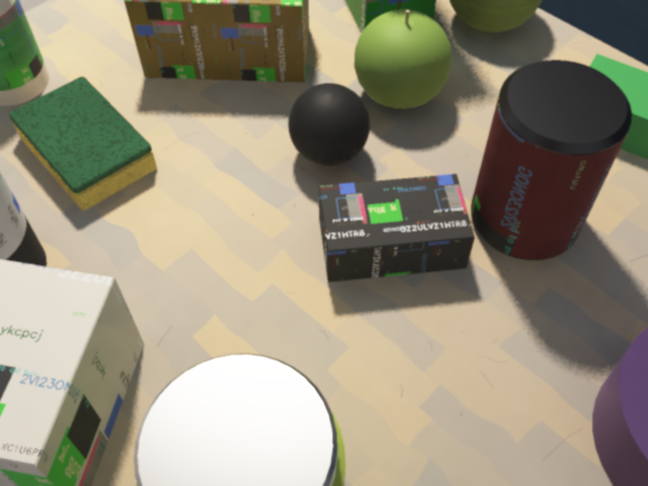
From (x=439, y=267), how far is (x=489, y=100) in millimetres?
165

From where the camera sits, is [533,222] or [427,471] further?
[533,222]

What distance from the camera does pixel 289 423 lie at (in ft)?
0.940

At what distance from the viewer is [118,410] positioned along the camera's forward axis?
41.9 centimetres

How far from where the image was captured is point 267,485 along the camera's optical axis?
27.3 cm

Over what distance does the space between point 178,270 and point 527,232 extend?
0.725 ft

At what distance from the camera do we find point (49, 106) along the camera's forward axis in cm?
52.5

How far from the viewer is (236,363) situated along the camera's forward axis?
11.86 inches

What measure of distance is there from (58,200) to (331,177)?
0.188 metres

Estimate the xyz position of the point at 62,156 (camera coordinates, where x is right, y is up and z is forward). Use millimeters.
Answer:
(-176, 58, 498)

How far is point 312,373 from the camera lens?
0.433 m

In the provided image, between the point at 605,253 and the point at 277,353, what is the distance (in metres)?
0.225

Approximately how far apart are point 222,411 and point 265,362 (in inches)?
1.03

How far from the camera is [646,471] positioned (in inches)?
14.11

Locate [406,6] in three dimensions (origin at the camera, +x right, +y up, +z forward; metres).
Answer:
(0.066, 0.189, 0.589)

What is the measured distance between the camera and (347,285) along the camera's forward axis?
468 millimetres

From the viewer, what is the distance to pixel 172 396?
0.963 feet

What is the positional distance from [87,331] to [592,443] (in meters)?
0.278

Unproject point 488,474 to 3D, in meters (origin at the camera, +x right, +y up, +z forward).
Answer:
(0.089, -0.126, 0.398)
